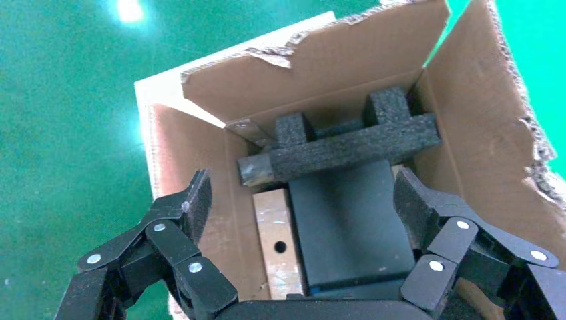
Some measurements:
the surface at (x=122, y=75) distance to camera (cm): 57.6
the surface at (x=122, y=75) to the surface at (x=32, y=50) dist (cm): 23.2
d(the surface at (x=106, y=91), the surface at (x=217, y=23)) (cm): 26.3
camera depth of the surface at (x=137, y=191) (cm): 54.9
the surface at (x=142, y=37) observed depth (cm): 57.1
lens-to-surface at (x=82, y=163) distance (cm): 57.7
